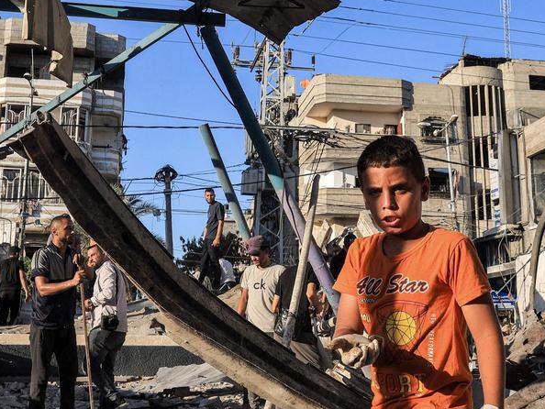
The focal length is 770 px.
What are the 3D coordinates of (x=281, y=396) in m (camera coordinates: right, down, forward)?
(0.05, 1.00, 3.99)

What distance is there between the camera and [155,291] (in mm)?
3590

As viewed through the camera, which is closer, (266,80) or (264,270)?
(264,270)

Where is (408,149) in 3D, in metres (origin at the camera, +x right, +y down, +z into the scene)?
(0.46, -0.19, 2.58)

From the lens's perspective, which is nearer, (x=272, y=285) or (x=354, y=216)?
(x=272, y=285)

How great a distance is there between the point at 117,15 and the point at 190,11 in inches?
34.1

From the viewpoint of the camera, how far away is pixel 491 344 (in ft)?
7.88

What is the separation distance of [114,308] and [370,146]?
5684mm

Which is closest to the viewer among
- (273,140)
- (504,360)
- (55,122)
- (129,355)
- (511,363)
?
(504,360)

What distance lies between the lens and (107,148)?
45.9 meters

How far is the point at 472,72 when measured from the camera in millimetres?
49270

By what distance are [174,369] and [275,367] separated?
588cm

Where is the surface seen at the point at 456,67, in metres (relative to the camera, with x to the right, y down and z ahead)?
(12.12, -9.03, 50.67)

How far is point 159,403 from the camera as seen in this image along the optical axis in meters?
8.55

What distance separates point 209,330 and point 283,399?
59cm

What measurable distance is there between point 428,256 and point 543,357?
4.91 metres

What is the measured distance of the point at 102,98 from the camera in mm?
45756

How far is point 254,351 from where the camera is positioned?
403cm

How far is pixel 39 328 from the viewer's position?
283 inches

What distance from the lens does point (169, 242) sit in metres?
14.7

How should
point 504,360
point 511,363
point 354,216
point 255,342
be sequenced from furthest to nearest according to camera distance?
point 354,216 → point 511,363 → point 255,342 → point 504,360

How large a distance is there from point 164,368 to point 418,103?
3835 centimetres

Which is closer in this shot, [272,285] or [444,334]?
[444,334]
